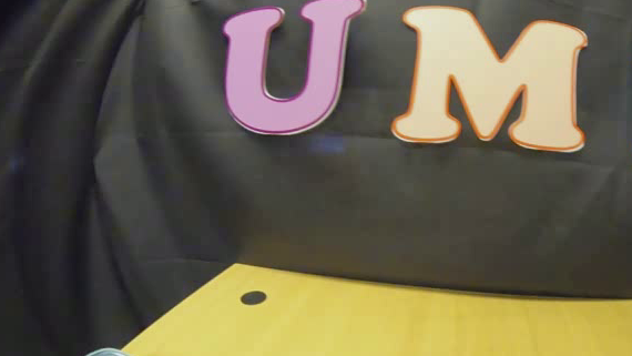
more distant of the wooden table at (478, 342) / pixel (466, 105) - Pixel (466, 105)
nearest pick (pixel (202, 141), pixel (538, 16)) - Pixel (538, 16)
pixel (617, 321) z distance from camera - 40.5 cm
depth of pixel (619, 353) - 32.2 cm
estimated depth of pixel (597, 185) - 48.8 cm
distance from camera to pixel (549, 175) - 52.2 cm
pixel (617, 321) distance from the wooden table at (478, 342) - 28.4 cm
